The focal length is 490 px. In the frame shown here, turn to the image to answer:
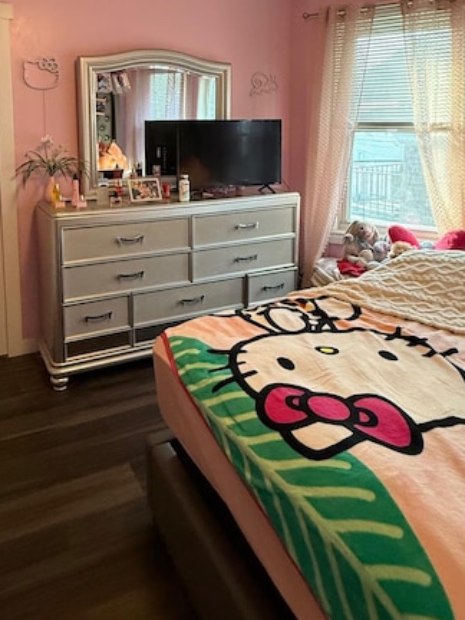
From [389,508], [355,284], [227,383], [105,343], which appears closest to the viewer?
[389,508]

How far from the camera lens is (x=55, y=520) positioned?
6.38 ft

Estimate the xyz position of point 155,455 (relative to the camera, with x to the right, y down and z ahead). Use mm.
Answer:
(-270, 453, 1776)

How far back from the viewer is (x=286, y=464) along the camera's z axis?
4.09ft

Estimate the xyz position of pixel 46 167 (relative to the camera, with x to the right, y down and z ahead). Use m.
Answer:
(-1.12, -0.86, 2.71)

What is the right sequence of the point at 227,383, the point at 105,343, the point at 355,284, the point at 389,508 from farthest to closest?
the point at 105,343, the point at 355,284, the point at 227,383, the point at 389,508

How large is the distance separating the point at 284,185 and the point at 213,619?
9.25 feet

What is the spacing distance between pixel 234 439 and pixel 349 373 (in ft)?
1.49

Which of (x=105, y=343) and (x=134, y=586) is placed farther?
(x=105, y=343)

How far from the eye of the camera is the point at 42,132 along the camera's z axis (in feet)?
8.74

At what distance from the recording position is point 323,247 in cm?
354

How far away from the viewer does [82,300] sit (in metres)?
2.60

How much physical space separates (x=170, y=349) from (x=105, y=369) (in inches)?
51.1

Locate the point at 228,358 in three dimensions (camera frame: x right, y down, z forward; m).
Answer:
(-0.02, 0.13, 1.66)

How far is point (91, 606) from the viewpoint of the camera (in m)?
1.68

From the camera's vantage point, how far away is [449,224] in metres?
3.01

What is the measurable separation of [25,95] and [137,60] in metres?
0.72

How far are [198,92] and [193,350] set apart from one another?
208 cm

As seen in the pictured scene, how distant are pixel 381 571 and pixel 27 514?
55.3 inches

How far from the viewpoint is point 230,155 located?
3096 mm

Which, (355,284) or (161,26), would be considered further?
(161,26)

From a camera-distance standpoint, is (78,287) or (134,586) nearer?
(134,586)

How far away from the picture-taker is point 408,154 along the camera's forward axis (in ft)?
10.3
